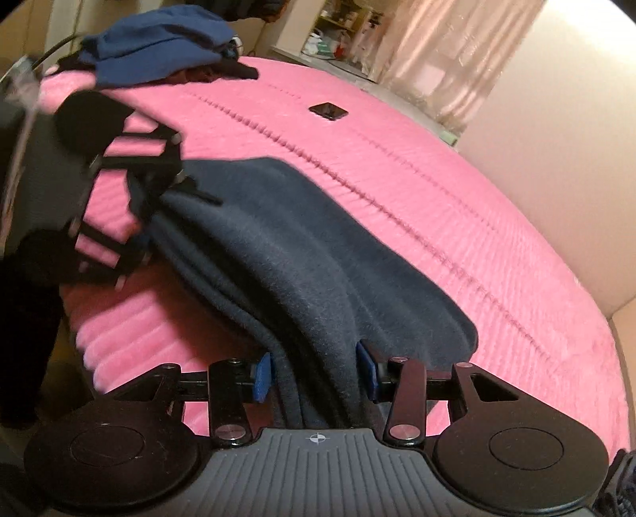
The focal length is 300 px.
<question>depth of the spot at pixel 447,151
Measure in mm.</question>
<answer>1049 mm.</answer>
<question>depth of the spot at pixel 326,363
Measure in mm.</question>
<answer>121 mm.</answer>
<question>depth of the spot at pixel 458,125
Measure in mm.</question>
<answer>1542 mm.</answer>
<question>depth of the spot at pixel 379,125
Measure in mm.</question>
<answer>832 mm.</answer>
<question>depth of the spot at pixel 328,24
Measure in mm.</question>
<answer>1517 mm.</answer>
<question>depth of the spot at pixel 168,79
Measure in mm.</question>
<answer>499 mm.</answer>
